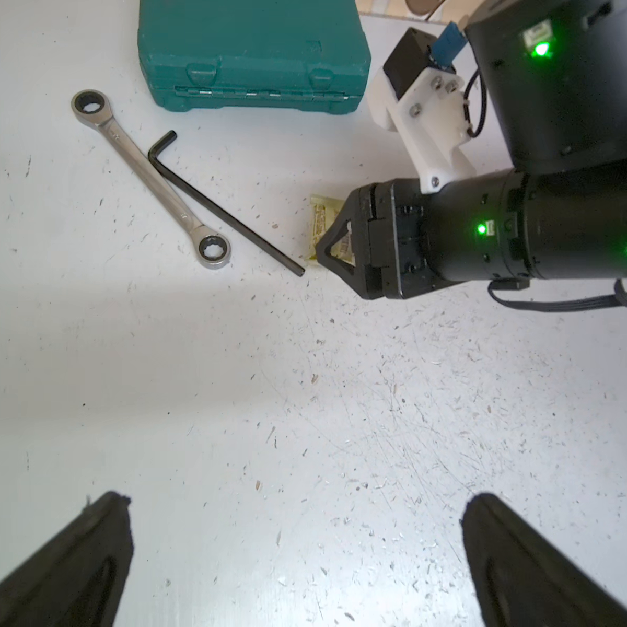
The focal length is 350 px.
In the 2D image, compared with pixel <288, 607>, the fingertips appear higher.
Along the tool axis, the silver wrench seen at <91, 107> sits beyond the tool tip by 0.354 meters.
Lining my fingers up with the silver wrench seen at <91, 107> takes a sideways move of 0.219 meters left.
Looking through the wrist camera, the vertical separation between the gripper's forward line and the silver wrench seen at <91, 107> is 0.101 meters up.
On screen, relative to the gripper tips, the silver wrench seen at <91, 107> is higher.
